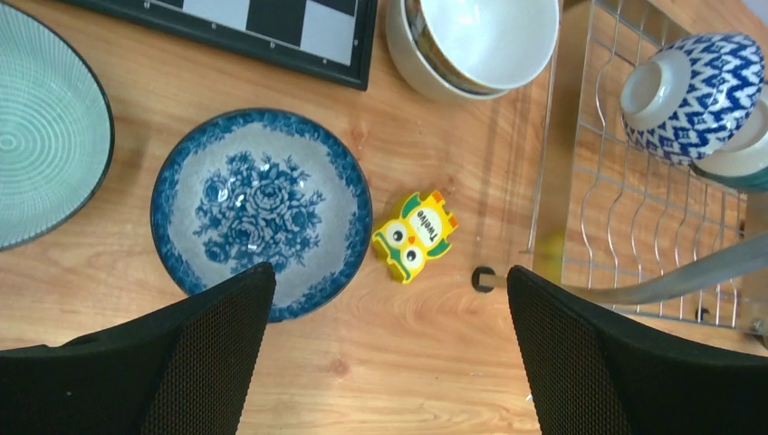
lateral move to align with the yellow owl block ... right by 1.3 cm
fingertips to the chessboard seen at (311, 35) along approach axis ... 18.4 cm
sideways alignment to the blue floral bowl seen at (263, 195) ... left by 8.5 cm
left or right from the fingertips to the chessboard ... left
the white bowl seen at (419, 74) side-to-side offset relative to the gripper ... right by 1.8 cm
